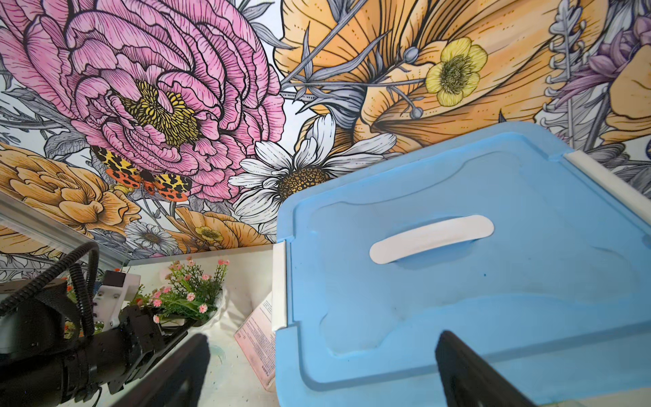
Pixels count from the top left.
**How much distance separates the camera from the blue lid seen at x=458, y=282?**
approximately 7.5 inches

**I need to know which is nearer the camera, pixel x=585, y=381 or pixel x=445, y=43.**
pixel x=585, y=381

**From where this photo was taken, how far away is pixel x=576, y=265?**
approximately 6.8 inches

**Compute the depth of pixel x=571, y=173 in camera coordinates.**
approximately 8.3 inches

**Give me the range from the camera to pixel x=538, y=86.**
approximately 10.4 inches

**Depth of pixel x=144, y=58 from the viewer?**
approximately 10.7 inches

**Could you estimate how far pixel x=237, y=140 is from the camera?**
approximately 13.7 inches

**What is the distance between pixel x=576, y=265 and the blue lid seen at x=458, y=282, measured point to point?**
approximately 3.2 inches

